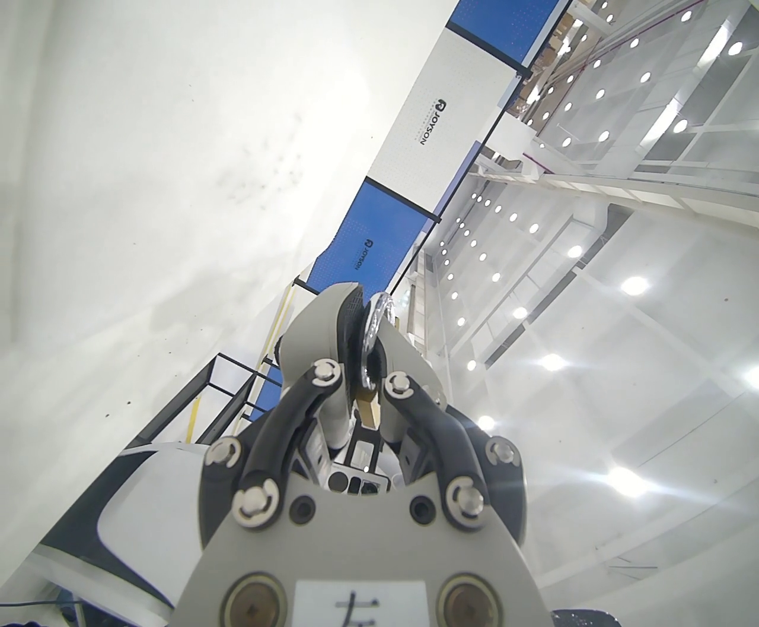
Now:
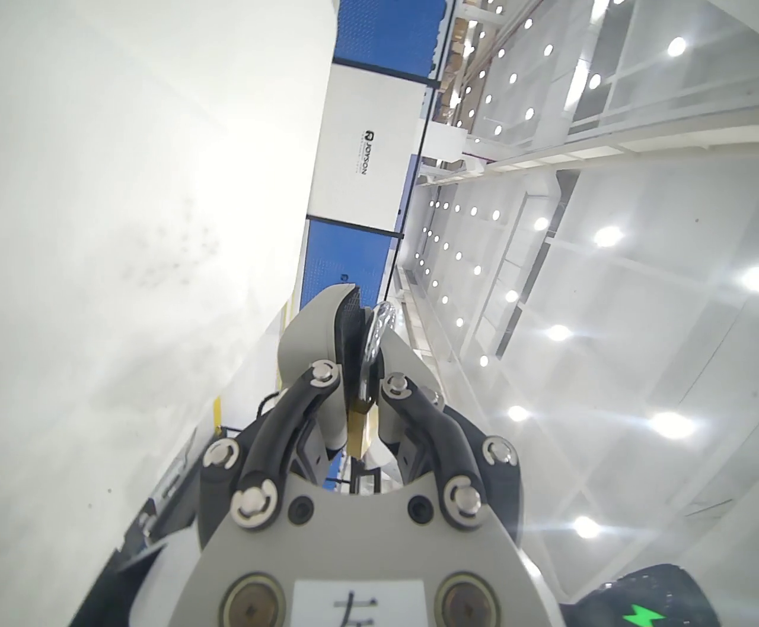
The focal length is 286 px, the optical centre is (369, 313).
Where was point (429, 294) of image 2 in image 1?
[440, 284]
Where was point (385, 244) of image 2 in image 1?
[419, 223]
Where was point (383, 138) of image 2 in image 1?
[454, 113]
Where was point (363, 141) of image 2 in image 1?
[432, 108]
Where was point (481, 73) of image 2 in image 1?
[570, 78]
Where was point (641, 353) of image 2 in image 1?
[623, 406]
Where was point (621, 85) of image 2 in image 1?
[705, 139]
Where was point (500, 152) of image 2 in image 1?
[561, 165]
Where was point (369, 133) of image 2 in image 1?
[441, 102]
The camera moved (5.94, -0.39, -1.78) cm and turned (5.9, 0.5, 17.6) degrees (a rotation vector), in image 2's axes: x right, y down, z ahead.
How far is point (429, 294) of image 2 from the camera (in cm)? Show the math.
Same point in image 1: (440, 284)
Lens distortion: small
Corrected for the turn = (440, 284) rotated by (-5.9, -0.5, -17.6) degrees = (429, 294)
Parallax in x = 429 - 429 = 0 px, too small to triangulate
Estimated depth ≈ 885.9 cm
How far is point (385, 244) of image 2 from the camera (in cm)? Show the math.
Same point in image 1: (419, 223)
Lens distortion: small
Corrected for the turn = (419, 223) rotated by (-5.9, -0.5, -17.6) degrees = (391, 244)
Parallax in x = 391 - 385 = 6 px, too small to triangulate
Estimated depth ≈ 298.7 cm
